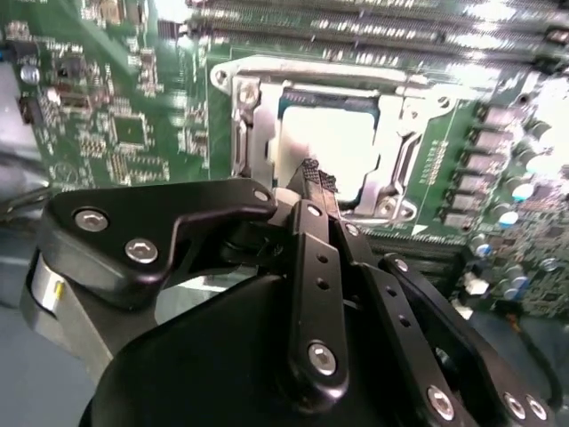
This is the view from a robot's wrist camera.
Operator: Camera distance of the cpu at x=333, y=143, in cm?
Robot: 15.4 cm.
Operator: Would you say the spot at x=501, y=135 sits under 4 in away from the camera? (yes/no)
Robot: No.
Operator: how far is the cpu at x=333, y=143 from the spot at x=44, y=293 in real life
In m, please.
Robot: 0.118 m.
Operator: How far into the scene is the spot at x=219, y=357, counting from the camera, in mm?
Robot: 63 mm.
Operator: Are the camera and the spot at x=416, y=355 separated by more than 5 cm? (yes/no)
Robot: Yes.
